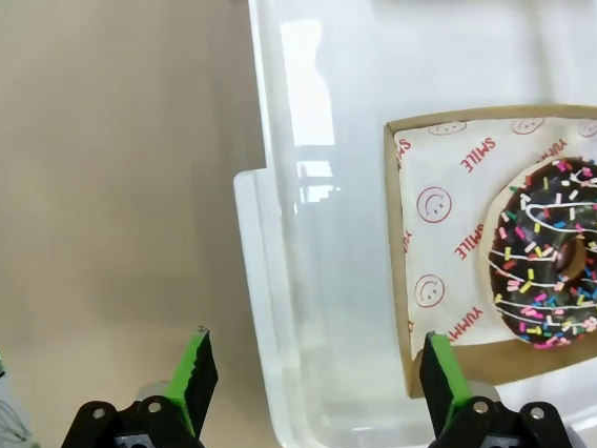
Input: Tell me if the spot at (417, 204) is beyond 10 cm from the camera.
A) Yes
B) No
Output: A
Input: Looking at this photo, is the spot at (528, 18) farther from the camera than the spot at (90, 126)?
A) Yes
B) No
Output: B
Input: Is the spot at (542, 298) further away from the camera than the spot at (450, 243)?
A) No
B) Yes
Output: A
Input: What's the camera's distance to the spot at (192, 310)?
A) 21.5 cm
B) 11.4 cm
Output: A
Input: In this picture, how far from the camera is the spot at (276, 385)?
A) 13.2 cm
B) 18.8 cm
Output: B
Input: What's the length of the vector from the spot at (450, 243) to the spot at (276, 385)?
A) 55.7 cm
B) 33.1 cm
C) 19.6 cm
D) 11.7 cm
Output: D
